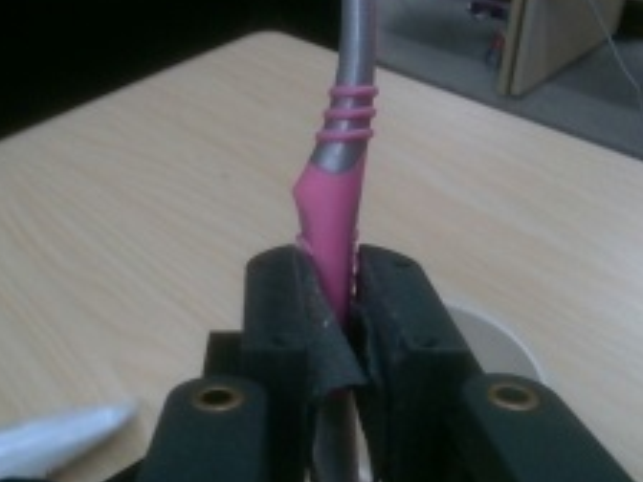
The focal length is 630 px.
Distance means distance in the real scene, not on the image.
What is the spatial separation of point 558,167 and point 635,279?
0.111 metres

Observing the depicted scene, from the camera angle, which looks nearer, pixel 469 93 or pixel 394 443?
pixel 394 443

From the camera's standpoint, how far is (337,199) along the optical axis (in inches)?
3.75

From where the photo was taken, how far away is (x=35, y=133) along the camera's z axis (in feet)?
1.647

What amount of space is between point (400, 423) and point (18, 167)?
0.463m

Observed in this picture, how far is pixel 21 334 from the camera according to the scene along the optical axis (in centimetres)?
33.5

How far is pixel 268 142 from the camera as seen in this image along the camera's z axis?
0.481 metres

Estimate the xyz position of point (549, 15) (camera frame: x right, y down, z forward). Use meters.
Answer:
(0.598, -0.595, 1.712)

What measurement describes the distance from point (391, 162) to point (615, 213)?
0.148m

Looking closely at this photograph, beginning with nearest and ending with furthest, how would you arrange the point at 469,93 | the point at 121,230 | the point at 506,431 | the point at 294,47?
the point at 506,431 < the point at 121,230 < the point at 294,47 < the point at 469,93

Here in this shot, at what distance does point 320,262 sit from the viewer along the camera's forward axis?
9.8 centimetres

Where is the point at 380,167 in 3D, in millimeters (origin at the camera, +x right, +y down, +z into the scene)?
(41, -52, 452)

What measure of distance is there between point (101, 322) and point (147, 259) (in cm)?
5.4

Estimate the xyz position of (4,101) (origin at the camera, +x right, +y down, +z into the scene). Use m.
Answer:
(-0.382, -0.168, 0.724)

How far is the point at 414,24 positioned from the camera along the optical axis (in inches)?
88.38

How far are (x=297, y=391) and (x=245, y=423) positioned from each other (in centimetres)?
1.2

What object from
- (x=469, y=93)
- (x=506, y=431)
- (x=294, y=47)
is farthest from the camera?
(x=469, y=93)

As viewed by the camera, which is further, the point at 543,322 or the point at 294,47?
the point at 294,47

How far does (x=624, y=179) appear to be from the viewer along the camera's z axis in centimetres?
43.5

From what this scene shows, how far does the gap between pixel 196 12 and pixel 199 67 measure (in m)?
0.354

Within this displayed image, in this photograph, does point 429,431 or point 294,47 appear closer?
point 429,431

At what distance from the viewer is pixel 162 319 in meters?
0.342

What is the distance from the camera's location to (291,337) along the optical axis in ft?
0.254
